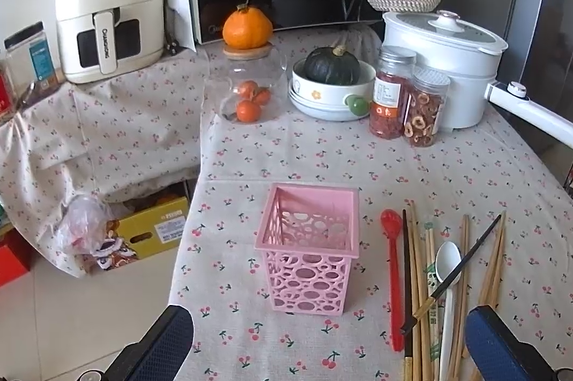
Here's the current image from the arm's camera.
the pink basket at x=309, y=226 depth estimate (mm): 318
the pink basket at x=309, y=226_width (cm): 8
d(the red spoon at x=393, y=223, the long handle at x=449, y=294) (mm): 117
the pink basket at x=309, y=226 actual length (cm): 12
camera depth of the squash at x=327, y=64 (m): 0.52
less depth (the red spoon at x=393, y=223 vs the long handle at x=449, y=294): long handle
